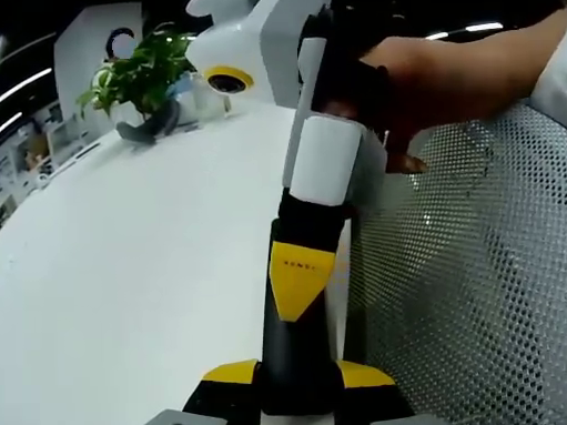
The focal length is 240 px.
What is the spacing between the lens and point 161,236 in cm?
21.6

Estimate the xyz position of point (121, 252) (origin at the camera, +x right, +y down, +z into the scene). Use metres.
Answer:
(-0.172, 0.035, 0.202)

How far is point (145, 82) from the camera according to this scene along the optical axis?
470 millimetres

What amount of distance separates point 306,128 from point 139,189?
12.71 inches

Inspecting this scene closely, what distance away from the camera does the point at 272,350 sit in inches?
4.00

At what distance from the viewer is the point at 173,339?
5.11 inches

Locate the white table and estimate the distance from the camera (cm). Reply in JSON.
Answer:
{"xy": [111, 292], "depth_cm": 16.1}

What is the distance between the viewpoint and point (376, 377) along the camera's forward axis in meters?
0.072

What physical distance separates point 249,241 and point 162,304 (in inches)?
3.57

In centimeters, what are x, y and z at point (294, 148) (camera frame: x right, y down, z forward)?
(0.4, -2.4, 8.5)

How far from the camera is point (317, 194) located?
83 mm

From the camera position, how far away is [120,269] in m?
0.183

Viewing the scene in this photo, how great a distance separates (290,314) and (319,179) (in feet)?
0.217

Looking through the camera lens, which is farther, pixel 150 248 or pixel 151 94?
pixel 151 94

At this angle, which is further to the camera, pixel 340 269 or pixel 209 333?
pixel 340 269

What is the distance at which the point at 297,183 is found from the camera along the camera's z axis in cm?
8.4

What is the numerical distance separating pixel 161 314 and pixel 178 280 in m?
0.033

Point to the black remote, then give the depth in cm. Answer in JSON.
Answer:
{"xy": [294, 342], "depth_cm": 10.2}
